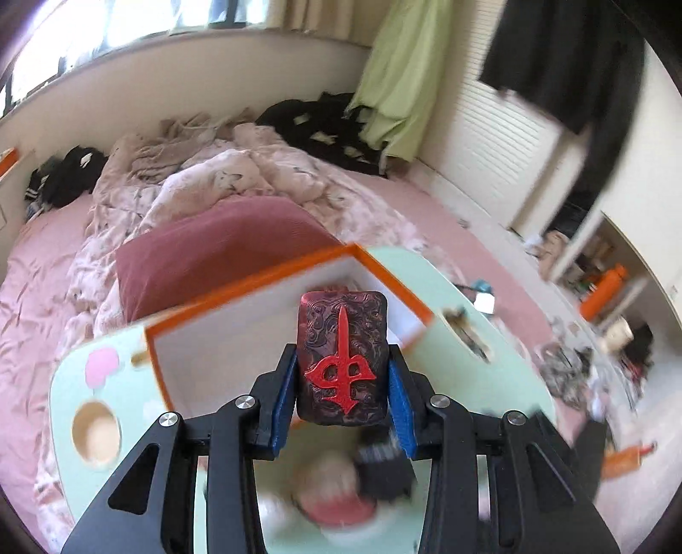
pixel (344,91)/pixel (338,228) farther from lens: pixel (344,91)
pixel (132,318) camera distance: 25.0cm
sensor-to-pixel (495,258) distance: 85.2cm
distance camera to pixel (415,187): 108.3cm
estimated 3D distance, pixel (415,187) to pixel (375,122): 33.7cm
nearest to cam (pixel (200,155)|pixel (375,122)): pixel (200,155)
dist pixel (200,155) to pixel (344,91): 81.2cm
